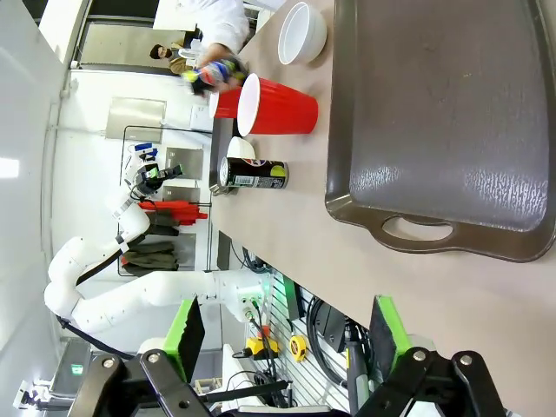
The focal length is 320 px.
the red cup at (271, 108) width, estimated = 7.7cm
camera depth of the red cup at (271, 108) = 43.1cm
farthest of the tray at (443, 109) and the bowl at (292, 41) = the bowl
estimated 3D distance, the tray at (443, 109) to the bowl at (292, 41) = 34.9cm
